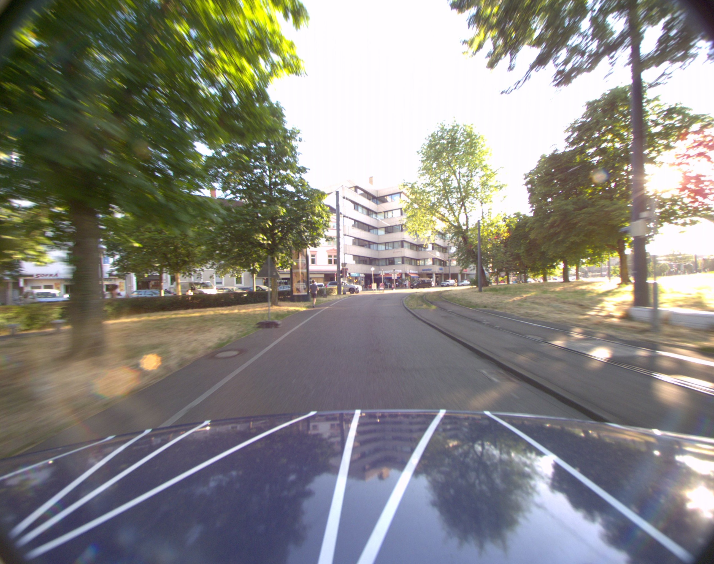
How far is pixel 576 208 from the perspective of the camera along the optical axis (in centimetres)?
1796

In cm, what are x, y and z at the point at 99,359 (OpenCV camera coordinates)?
(-464, 134, 449)

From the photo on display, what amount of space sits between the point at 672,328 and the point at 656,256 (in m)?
2.18

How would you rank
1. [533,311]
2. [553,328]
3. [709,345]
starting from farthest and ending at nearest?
[533,311]
[553,328]
[709,345]

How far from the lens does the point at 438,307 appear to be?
589 inches

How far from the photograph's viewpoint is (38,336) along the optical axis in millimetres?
7255

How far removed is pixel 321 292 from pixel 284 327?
15.5 metres

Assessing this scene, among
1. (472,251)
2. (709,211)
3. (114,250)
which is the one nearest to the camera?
(709,211)

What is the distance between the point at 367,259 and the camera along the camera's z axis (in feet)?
219

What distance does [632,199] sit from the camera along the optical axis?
8.25 metres

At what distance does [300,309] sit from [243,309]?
3074 mm

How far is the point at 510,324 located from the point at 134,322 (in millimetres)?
14433

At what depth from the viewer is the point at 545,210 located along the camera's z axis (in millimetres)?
19670

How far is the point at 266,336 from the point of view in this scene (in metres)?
7.90

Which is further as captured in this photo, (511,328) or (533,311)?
(533,311)

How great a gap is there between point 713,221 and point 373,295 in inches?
945

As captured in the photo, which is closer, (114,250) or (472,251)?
(114,250)

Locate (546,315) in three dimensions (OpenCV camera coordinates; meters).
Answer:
(7.10, 1.15, 9.48)

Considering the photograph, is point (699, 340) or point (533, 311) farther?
point (533, 311)

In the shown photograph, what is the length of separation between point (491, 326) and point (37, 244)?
14.6m

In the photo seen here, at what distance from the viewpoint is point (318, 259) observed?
48.8 m

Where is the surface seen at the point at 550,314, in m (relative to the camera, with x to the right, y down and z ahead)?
(7.30, 1.13, 9.50)

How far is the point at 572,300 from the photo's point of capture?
1193 cm
